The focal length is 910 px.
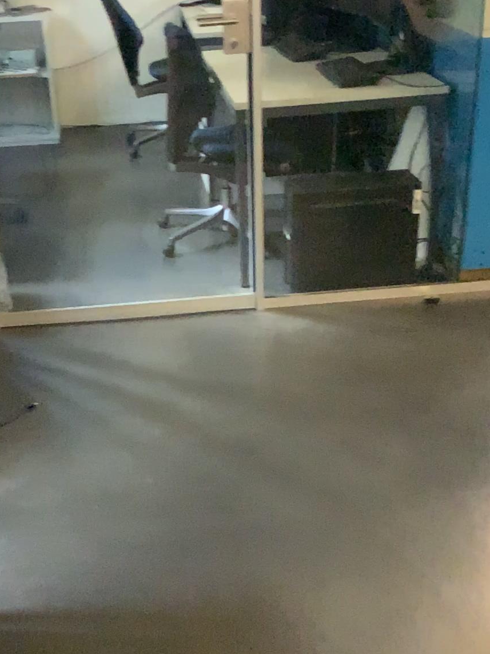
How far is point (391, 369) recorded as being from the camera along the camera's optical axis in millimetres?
3015

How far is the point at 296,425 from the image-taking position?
272 centimetres

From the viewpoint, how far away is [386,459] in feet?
8.37

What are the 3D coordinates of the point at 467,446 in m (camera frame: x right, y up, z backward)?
(0.63, -0.34, -2.59)

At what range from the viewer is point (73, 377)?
3023mm

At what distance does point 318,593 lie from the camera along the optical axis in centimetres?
207

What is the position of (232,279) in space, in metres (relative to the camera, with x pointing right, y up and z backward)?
(-0.05, 0.19, -3.74)

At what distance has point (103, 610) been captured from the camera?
203 centimetres

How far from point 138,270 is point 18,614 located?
6.80 ft

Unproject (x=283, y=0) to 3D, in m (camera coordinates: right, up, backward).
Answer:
(0.18, 1.52, -4.31)

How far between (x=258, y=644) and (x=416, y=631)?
0.34 m

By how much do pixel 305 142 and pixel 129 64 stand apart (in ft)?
2.88

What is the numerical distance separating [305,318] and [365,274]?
0.33m

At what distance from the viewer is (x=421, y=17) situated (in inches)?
143

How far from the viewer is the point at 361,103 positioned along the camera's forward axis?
357 cm

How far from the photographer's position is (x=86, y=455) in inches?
102
